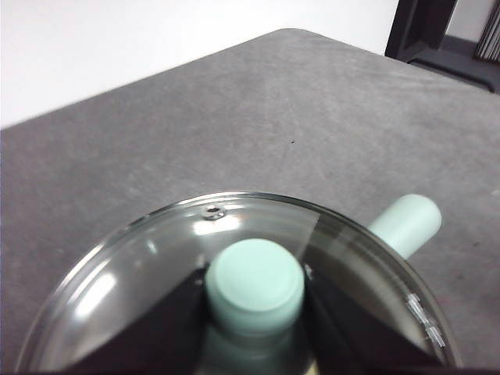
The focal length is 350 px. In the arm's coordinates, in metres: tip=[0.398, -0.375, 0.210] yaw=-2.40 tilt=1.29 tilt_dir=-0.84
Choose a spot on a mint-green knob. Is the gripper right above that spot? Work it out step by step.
Mint-green knob: at (254, 277)
Going straight down, the gripper lands at: (258, 273)
Error right in the image: about -0.002 m
Error up in the image: about -0.014 m
Image right, in the arm's axes = (cos(yaw), sin(yaw)) = (cos(-2.40), sin(-2.40)) = (-0.737, -0.675)
Image up, in the arm's axes = (-sin(yaw), cos(yaw)) = (0.675, -0.737)
Move = error right * image right + error up * image up = -0.002 * (-0.737, -0.675) + (-0.014) * (0.675, -0.737) = (-0.008, 0.012) m
Target = tip + move = (0.398, -0.375) + (-0.008, 0.012) = (0.390, -0.363) m
Distance to move = sqrt((-0.008)^2 + 0.012^2) = 0.014 m
Lined up (within 0.02 m)? 0.014 < 0.02, so yes
